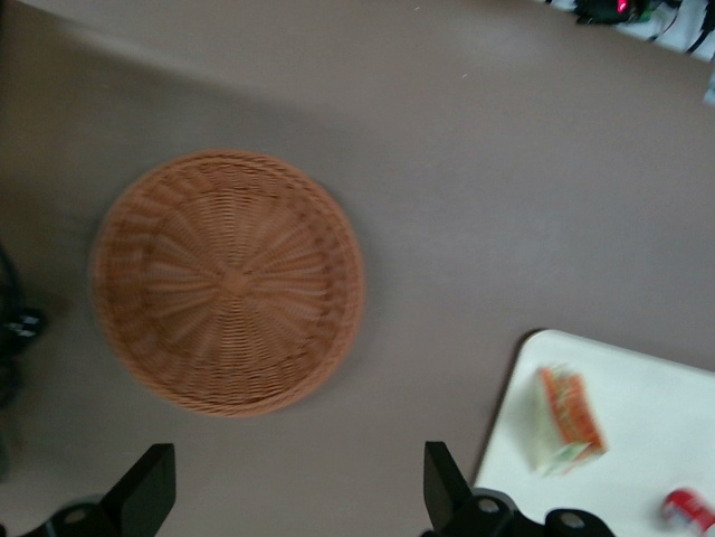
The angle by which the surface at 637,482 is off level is 1°.
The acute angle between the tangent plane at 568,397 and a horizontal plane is 60°.
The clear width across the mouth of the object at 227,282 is 27.3 cm.
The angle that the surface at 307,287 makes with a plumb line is 84°.
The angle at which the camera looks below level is 83°.
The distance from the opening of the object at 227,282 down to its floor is 4.1 cm.
